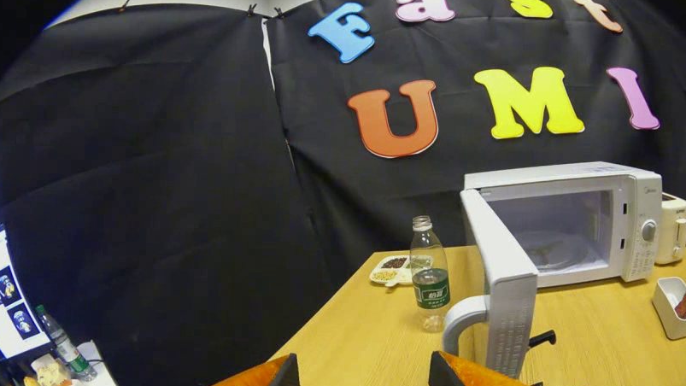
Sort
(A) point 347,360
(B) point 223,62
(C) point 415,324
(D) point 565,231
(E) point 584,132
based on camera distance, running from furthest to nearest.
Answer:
(B) point 223,62, (E) point 584,132, (D) point 565,231, (C) point 415,324, (A) point 347,360

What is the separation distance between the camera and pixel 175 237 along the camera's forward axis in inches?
26.09

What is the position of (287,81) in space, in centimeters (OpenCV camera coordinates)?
(-21.6, -48.9, 95.0)

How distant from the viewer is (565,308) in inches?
11.55

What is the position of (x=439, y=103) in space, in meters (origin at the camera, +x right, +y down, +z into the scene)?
(0.301, -0.342, 0.810)

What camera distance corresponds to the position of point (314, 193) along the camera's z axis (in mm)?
969

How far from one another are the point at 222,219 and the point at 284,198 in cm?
22.7

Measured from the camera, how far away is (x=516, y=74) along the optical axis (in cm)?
70.0

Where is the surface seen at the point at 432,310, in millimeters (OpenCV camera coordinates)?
(139, 205, 370)

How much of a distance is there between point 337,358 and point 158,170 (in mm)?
714

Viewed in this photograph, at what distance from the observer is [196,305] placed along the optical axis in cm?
65.4

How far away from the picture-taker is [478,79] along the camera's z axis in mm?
753

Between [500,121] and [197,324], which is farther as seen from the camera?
[500,121]

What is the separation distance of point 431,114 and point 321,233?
0.60 metres

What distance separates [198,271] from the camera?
68.5 centimetres

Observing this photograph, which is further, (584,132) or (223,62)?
(223,62)

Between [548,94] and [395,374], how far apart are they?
982 millimetres

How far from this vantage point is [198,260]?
69.2 cm

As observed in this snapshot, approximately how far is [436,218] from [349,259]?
0.35 meters

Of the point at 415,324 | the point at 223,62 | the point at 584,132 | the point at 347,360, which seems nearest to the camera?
the point at 347,360

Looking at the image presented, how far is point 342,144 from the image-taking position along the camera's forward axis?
3.028ft

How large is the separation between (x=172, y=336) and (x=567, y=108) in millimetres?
1479

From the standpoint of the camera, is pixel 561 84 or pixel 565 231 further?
pixel 561 84
